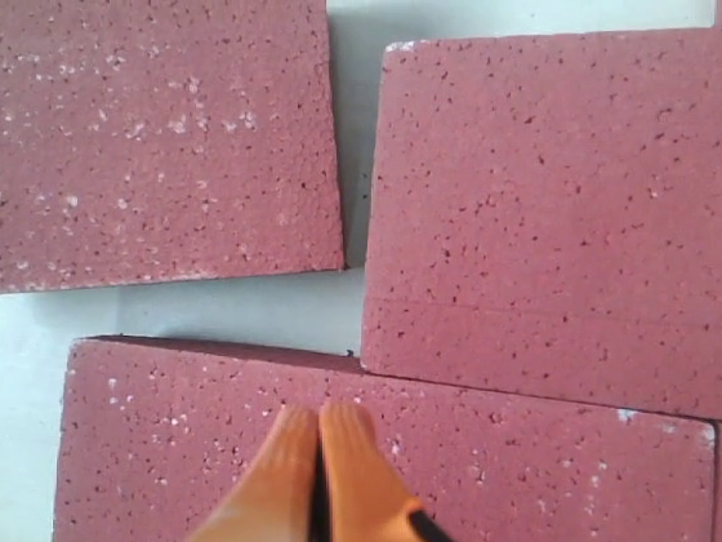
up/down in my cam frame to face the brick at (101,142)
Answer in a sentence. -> That's a move up.
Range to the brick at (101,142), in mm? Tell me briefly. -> Roughly 237mm.
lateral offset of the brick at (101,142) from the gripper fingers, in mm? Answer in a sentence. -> It's 81mm to the left.
